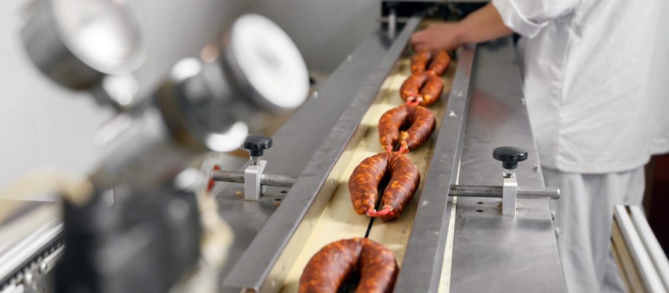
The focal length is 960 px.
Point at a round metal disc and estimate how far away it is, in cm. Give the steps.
Location: (266, 62)
Edge pixels: (237, 19), (296, 106)
Span in pixels = √((296 − 237)² + (106 − 19)²) = 105 px
Real span ≈ 10.9 cm
Distance from the camera = focal length × real span / span in pixels = 960 × 10.9 / 105 = 99.7 cm
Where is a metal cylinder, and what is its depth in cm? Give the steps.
Location: (497, 191)
Edge pixels: (449, 191), (559, 193)
Span in pixels = √((559 − 449)² + (193 − 191)²) = 110 px
Real span ≈ 16.8 cm
Distance from the camera = focal length × real span / span in pixels = 960 × 16.8 / 110 = 146.6 cm
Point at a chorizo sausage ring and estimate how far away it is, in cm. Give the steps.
Location: (393, 188)
Edge pixels: (353, 203), (415, 166)
Span in pixels = √((415 − 353)² + (203 − 166)²) = 72 px
Real span ≈ 10.9 cm
Distance from the camera = focal length × real span / span in pixels = 960 × 10.9 / 72 = 145.3 cm
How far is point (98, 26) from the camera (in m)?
0.973
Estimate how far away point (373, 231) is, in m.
1.413
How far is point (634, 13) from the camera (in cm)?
210.4
